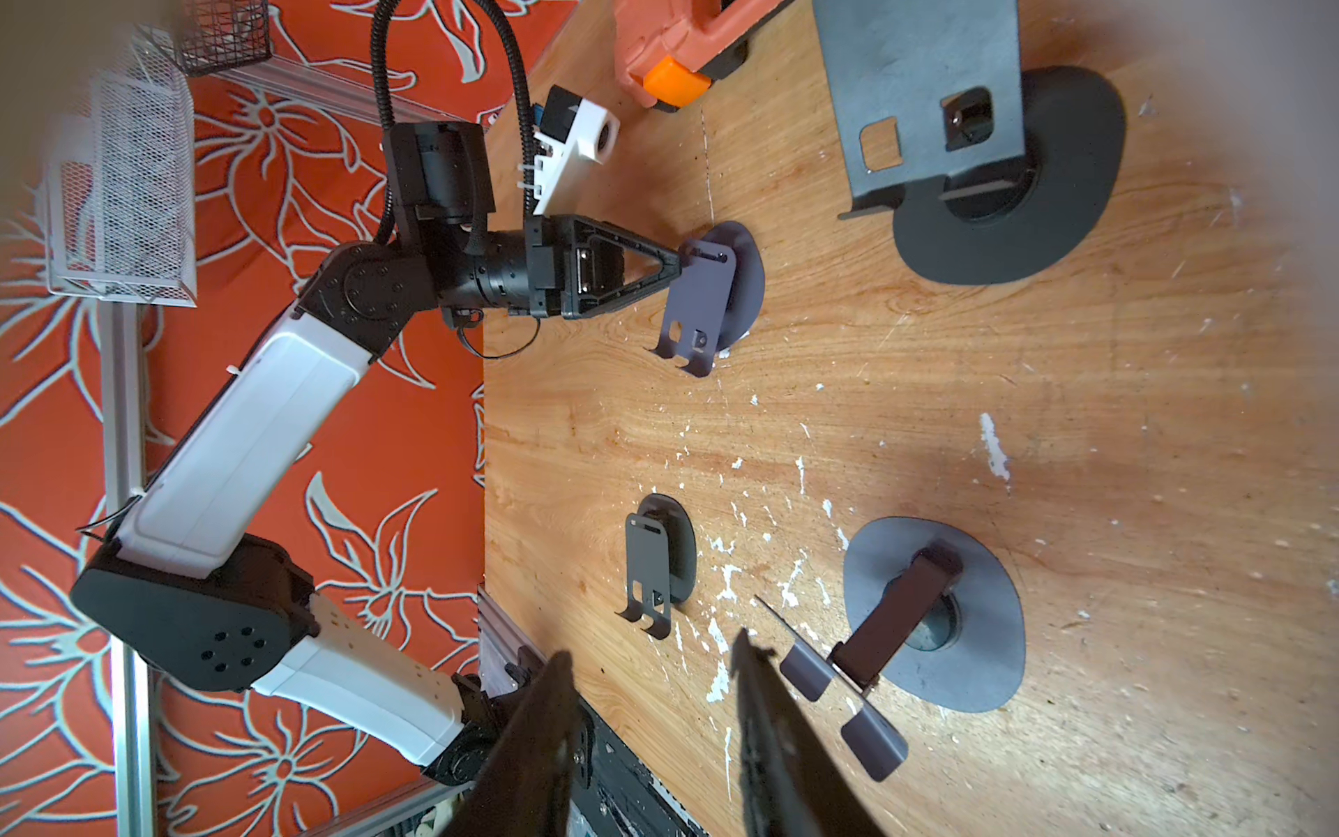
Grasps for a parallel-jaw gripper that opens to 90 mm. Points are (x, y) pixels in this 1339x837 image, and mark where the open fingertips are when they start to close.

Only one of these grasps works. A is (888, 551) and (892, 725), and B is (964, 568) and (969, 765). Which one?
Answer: A

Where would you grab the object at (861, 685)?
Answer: [[858, 594], [941, 663]]

